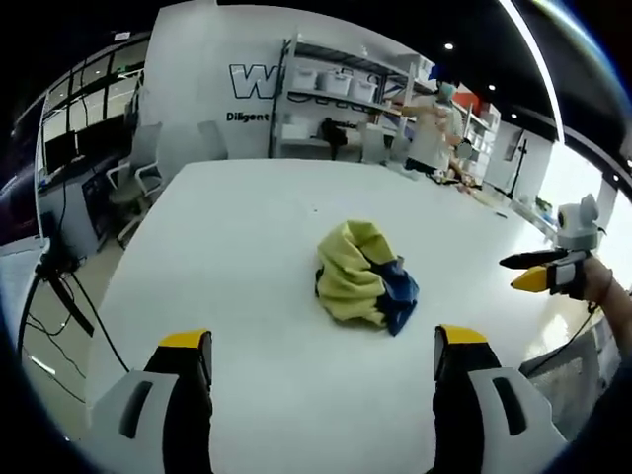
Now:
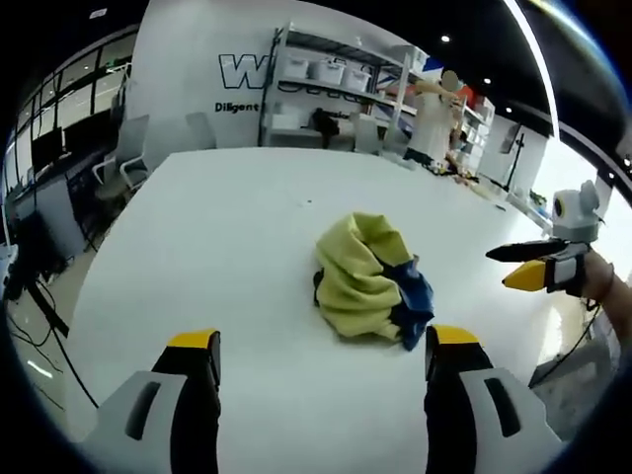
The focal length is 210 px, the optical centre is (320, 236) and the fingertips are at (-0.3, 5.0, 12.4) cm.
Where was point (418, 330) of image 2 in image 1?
[401, 318]
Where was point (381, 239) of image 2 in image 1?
[369, 241]
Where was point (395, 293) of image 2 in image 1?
[379, 285]
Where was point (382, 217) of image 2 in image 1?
[371, 224]
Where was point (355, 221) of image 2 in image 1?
[349, 227]
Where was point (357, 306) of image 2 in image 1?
[349, 295]
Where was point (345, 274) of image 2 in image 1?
[341, 270]
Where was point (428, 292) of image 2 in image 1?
[411, 287]
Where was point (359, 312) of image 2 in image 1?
[350, 300]
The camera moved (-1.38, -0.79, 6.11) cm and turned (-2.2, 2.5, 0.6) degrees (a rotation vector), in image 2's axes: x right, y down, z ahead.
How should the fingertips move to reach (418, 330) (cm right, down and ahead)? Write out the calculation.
Match in image 1: (401, 318)
Lens distortion: too large to triangulate
Estimated depth ≈ 22.2 cm
Right of the camera ≈ 12.2 cm
Down from the camera ≈ 11.7 cm
Offset = (right, down, depth) - fingertips = (12.2, 11.7, 22.2) - (-0.3, 5.0, 12.4) = (12.5, 6.7, 9.8) cm
Between the fingers? no
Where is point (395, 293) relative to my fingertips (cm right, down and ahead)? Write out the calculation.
Match in image 1: (379, 285)
Lens distortion: small
Corrected for the turn = (379, 285) rotated by (2.2, -2.5, -0.6) degrees = (369, 276)
Shift in x = 369 - 395 = -26 px
Pixels from centre = 369 - 320 = 49 px
Depth = (focal length × move right - pixels from centre × move ahead) / shift = (210 × (-1.38) - 49 × 6.11) / (-26) = (-289.8 - 299.39) / (-26) = -589.19 / (-26) = 22.7 cm
Right of the camera ≈ 8.7 cm
Down from the camera ≈ 6.7 cm
Offset = (right, down, depth) - fingertips = (8.7, 6.7, 22.7) - (-0.3, 5.0, 12.4) = (9.0, 1.7, 10.3) cm
Between the fingers? no
